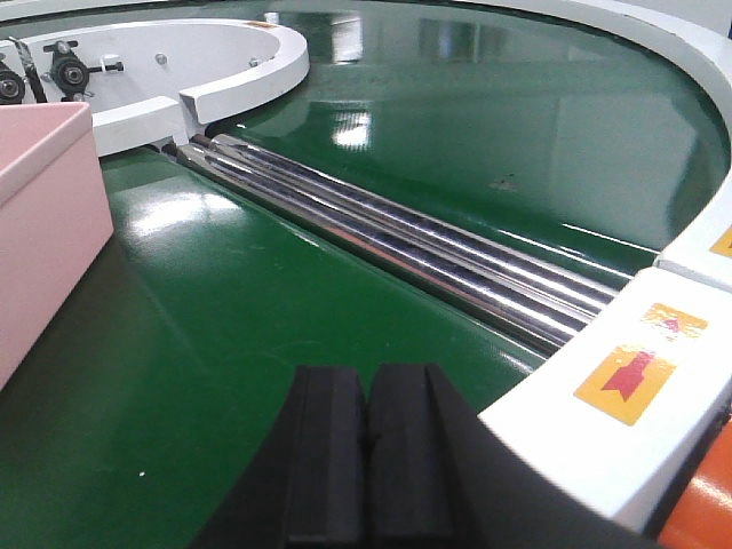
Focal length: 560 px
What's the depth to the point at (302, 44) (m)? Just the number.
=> 0.831
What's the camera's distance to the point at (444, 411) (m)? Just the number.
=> 0.096
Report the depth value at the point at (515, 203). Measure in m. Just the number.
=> 0.474
